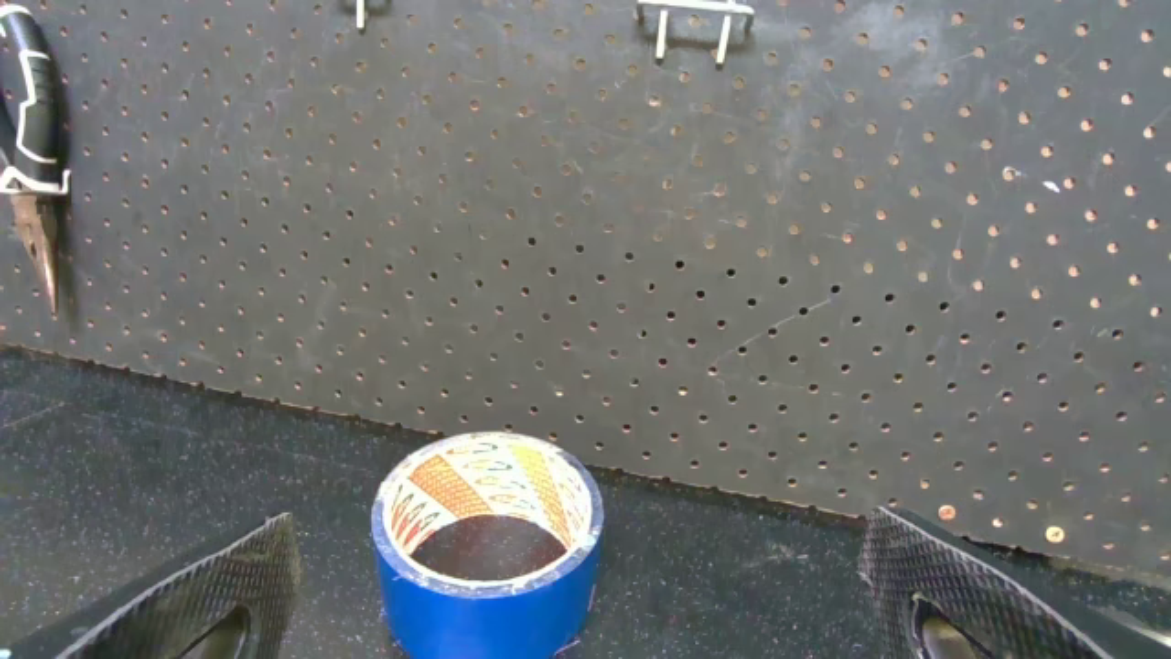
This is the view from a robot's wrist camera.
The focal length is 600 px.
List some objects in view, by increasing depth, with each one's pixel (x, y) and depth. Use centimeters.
1. blue tape roll: [429, 614], 21.1 cm
2. black-handled pliers: [33, 171], 34.5 cm

